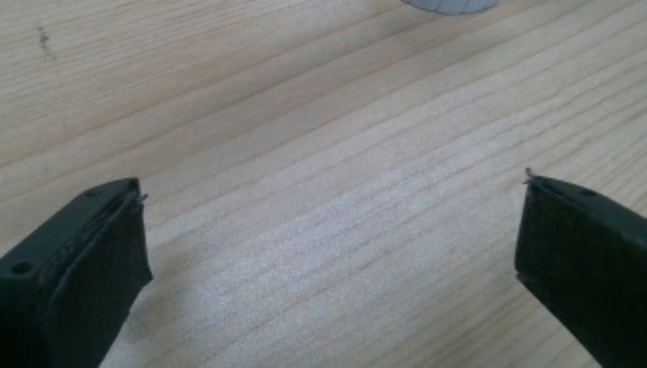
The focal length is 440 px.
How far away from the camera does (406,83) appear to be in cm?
14.7

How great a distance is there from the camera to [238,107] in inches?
5.28

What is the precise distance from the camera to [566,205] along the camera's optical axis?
8.2 centimetres

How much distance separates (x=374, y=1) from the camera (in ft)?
0.53

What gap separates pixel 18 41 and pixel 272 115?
8.8cm

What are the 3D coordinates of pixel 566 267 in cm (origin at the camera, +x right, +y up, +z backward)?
(4.4, -1.5, -8.4)

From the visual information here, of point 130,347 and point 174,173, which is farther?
point 174,173

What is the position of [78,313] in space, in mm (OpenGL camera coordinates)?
(-38, -20, -65)

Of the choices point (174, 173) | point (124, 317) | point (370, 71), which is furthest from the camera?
point (370, 71)

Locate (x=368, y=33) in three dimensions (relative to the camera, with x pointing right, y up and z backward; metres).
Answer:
(0.016, 0.053, -0.154)

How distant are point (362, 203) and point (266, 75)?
53 mm

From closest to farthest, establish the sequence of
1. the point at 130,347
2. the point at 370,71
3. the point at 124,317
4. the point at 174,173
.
1. the point at 124,317
2. the point at 130,347
3. the point at 174,173
4. the point at 370,71

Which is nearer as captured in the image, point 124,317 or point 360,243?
point 124,317

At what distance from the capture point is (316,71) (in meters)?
0.14

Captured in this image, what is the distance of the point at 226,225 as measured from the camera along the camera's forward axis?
118mm

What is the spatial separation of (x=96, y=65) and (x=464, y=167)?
121mm

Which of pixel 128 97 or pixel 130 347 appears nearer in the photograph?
pixel 130 347

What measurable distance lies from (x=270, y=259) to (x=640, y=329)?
77 mm

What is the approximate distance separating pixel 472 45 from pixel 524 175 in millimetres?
51

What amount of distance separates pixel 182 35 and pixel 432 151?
0.299 ft

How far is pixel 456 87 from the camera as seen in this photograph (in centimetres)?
14.9

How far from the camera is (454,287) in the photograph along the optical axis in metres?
0.12

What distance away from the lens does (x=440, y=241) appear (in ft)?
0.41
